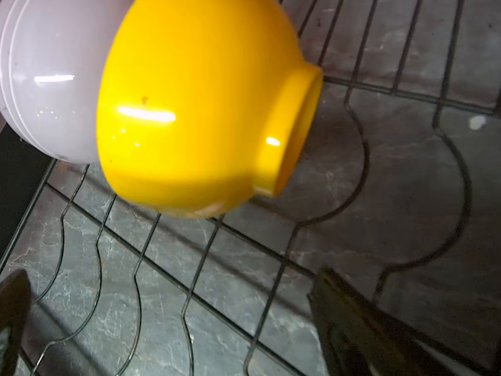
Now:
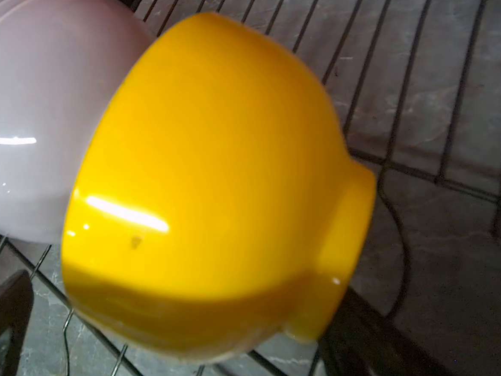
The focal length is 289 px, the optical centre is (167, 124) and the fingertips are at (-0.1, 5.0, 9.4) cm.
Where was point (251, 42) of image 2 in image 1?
out of view
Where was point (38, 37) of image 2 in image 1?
out of view
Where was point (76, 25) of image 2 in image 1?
out of view
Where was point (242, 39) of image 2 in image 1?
out of view
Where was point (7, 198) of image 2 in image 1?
[55, 122]
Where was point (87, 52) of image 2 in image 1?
[108, 4]
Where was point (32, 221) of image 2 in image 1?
[74, 139]
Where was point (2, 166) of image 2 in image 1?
[50, 99]
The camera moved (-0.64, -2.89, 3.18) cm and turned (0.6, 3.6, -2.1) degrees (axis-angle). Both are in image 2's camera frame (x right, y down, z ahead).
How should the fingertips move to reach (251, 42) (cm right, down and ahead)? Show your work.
Match in image 1: out of view, so can't triangulate
Depth by eye ≈ 7.7 cm
Right of the camera ≈ 2.3 cm
Down from the camera ≈ -2.0 cm
Offset = (right, down, depth) − fingertips = (2.3, -2.0, 7.7) − (-0.1, 5.0, 9.4) = (2.4, -7.0, -1.7) cm
Between the fingers? no
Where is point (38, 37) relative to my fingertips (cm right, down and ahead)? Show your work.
Match in image 1: out of view, so can't triangulate
Depth by eye ≈ 9.5 cm
Right of the camera ≈ -4.2 cm
Down from the camera ≈ -2.7 cm
Offset = (right, down, depth) − fingertips = (-4.2, -2.7, 9.5) − (-0.1, 5.0, 9.4) = (-4.1, -7.7, 0.1) cm
Between the fingers? no
